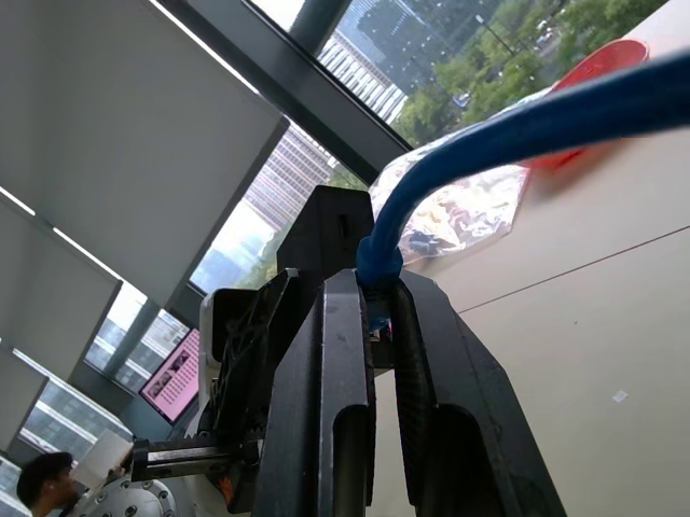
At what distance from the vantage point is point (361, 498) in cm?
6.0

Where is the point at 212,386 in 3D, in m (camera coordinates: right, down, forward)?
(-0.054, 0.055, 0.183)

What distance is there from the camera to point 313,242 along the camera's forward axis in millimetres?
142

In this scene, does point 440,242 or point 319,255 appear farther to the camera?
point 440,242

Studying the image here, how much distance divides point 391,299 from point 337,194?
6.6 centimetres

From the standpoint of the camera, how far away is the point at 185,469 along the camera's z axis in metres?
0.156

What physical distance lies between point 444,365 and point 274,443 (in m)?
0.027

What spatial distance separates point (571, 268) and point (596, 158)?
0.140 meters

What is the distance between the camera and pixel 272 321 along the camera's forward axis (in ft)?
0.477

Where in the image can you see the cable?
(516, 130)

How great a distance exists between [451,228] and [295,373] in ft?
1.451

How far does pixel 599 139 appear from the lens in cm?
4.3

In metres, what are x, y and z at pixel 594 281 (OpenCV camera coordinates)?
(0.169, 0.015, 0.279)

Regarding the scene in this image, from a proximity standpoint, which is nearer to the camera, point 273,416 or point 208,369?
point 273,416

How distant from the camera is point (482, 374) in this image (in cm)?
6.5

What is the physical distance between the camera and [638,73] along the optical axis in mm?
39

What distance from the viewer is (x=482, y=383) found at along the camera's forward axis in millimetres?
64

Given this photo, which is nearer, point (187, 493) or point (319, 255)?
point (319, 255)
